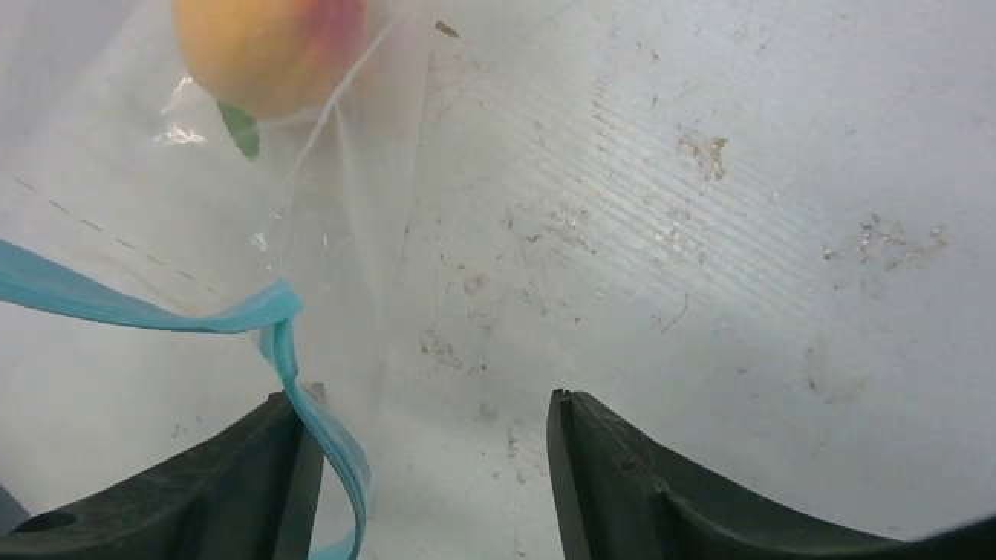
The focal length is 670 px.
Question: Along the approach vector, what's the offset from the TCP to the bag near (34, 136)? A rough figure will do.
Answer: About 0.24 m.

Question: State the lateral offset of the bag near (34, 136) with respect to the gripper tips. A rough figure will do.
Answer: 0.24 m to the left.

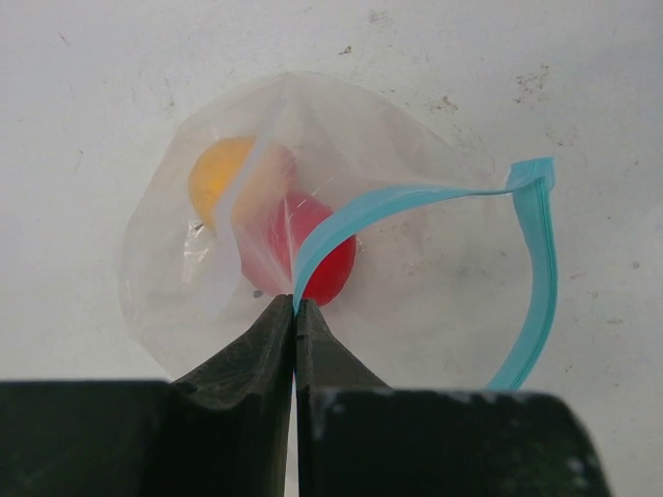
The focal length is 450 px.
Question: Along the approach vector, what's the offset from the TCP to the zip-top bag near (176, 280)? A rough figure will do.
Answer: About 0.14 m.

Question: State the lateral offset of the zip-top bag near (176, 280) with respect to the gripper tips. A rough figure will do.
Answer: 0.11 m to the left.

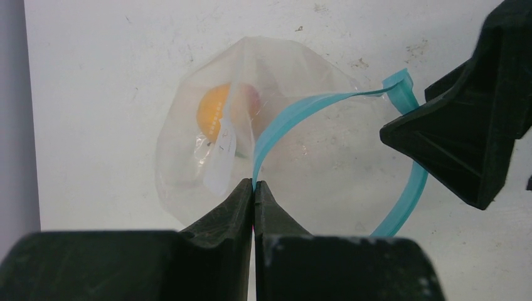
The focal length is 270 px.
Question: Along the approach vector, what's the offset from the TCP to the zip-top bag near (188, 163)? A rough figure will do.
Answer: About 0.15 m.

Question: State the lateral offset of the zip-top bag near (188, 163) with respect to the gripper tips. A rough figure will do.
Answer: 0.10 m to the left.

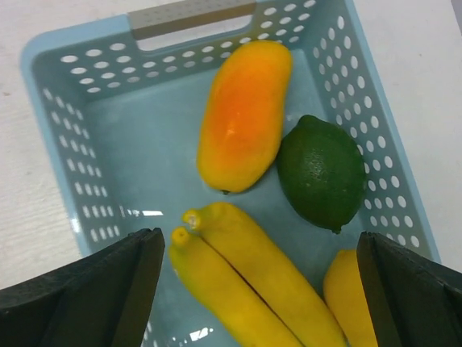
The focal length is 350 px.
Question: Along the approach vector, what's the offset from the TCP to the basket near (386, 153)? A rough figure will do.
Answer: About 0.10 m.

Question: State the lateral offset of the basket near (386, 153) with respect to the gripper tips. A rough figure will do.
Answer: 0.09 m to the right.

